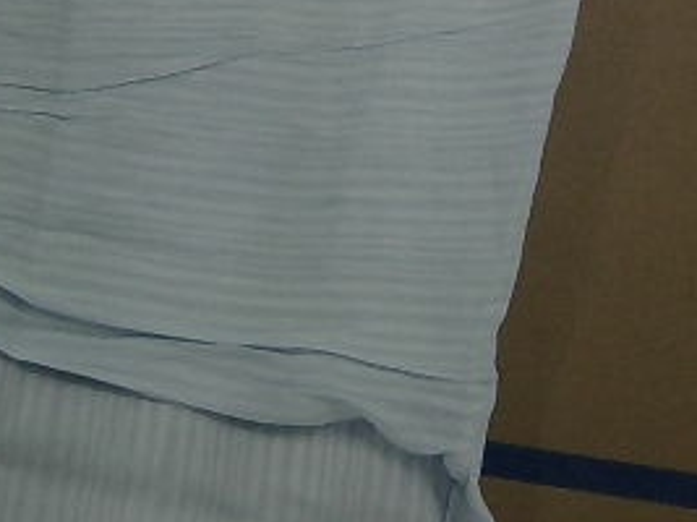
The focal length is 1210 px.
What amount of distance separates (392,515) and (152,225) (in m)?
0.107

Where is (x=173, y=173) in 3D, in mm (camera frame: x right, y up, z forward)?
(-52, 26, 358)

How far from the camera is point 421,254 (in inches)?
14.06

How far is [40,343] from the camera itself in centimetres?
34.6

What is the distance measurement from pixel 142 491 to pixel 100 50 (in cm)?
13.1

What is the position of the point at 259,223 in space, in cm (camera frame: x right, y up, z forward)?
(-2.6, 1.1, 35.8)

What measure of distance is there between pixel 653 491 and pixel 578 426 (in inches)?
1.09

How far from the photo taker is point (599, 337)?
0.374m

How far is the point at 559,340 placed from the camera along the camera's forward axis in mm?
372

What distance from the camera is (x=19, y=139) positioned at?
0.352 metres

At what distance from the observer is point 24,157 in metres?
0.352

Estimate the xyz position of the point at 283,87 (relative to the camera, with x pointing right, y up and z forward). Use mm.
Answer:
(-20, 53, 365)

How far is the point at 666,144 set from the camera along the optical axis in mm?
384

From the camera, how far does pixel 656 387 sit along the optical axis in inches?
14.75

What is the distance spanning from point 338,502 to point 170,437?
2.00 inches

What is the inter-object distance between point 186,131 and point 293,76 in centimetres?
3.7

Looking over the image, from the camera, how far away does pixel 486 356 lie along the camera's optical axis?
1.160ft

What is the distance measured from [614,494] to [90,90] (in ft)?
0.635
